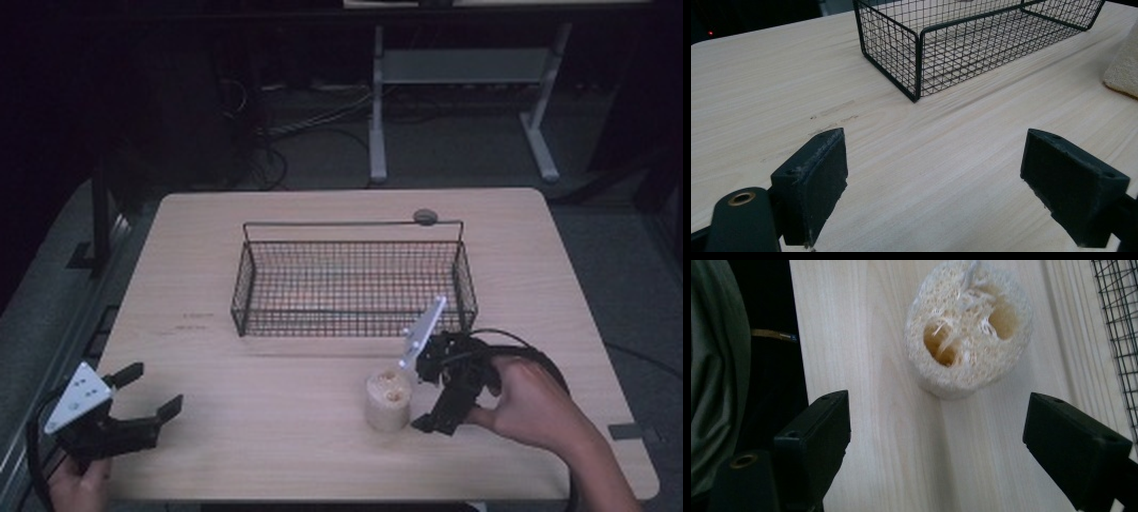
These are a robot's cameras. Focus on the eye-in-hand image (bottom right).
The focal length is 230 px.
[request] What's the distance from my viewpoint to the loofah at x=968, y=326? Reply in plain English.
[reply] About 4.0 in from the camera.
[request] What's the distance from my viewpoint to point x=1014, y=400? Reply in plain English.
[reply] About 7.2 in from the camera.
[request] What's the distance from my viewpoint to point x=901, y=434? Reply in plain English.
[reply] About 7.3 in from the camera.
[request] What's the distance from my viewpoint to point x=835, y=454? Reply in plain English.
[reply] About 3.3 in from the camera.
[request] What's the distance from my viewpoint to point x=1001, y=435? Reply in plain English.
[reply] About 7.1 in from the camera.
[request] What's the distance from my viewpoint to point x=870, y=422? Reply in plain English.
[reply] About 7.4 in from the camera.
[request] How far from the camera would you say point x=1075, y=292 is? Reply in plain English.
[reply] Looks like 7.3 in.
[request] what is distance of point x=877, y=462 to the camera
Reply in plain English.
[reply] 7.3 in, roughly.
